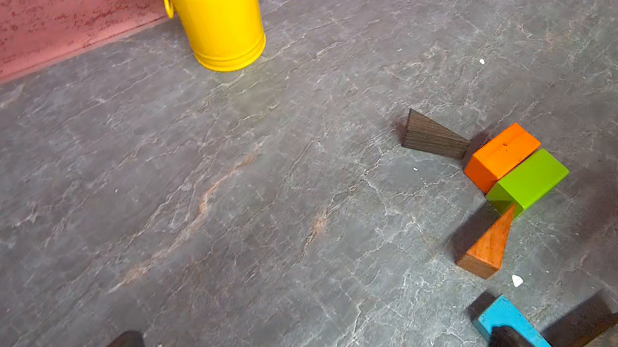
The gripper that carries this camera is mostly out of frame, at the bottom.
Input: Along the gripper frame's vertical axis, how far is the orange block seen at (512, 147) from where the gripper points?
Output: 5.6 cm down.
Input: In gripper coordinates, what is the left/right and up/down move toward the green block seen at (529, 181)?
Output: 18.5 cm to the right, 7.3 cm down.
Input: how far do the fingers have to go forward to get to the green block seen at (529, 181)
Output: 19.6 cm.
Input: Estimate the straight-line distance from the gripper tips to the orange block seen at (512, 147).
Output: 29.4 cm.
